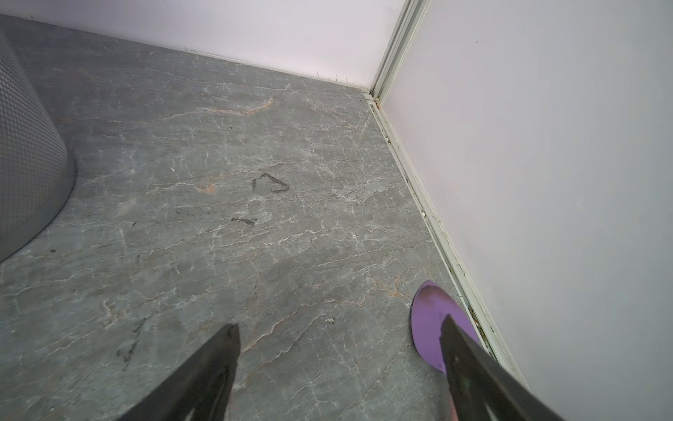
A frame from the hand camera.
[INFO] the purple spade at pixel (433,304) left/right of gripper: Right.
[INFO] fingertips to the purple spade along approach axis: 13.6cm.
